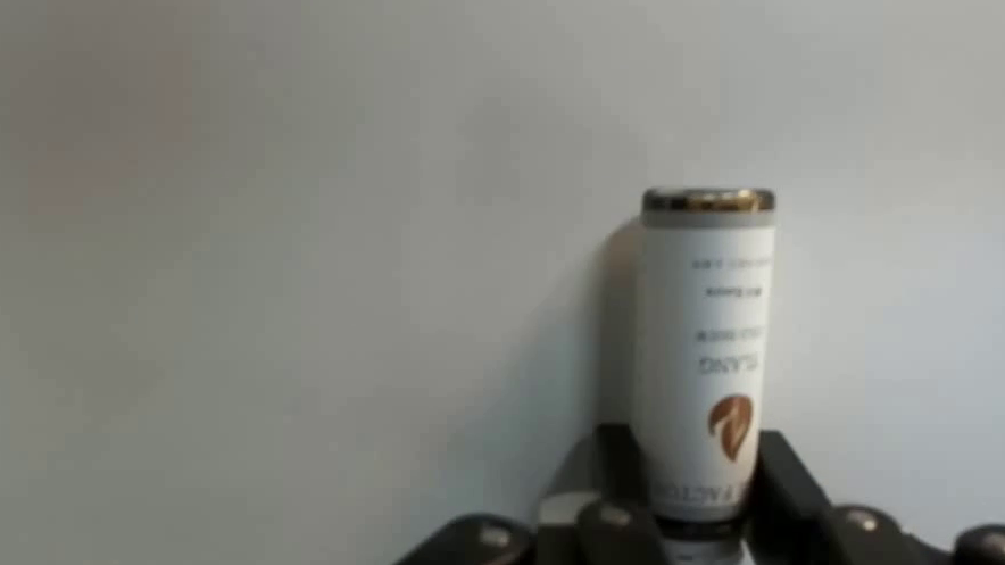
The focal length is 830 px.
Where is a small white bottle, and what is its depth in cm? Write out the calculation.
Pixel: (706, 258)
Endpoints: (684, 520), (711, 188)
Span in pixels = √((711 - 684)² + (520 - 188)²) = 333 px
True span ≈ 5.9 cm
Distance = focal length · true span / span in pixels = 830 · 5.9 / 333 = 14.7 cm
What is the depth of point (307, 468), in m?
0.17
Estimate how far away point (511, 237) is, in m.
0.16
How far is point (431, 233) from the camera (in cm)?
15.8
